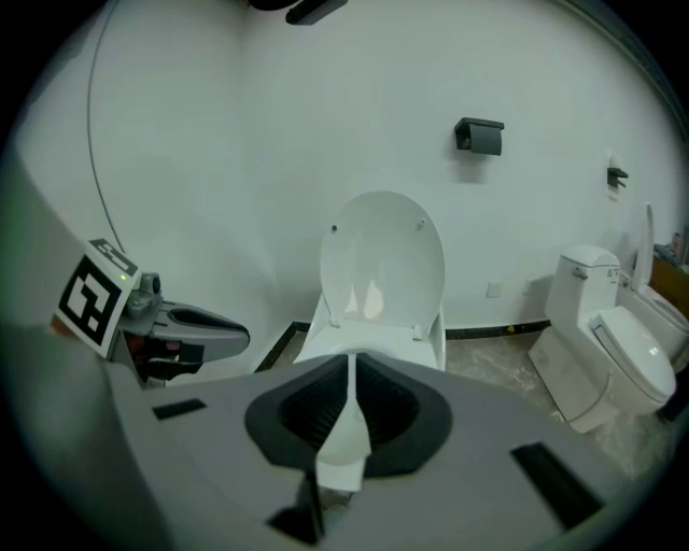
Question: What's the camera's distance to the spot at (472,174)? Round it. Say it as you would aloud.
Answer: Fifty-two centimetres

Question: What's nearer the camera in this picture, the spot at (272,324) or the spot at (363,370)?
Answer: The spot at (363,370)

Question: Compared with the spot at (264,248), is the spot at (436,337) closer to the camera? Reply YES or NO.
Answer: YES

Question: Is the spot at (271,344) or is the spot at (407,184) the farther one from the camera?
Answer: The spot at (271,344)

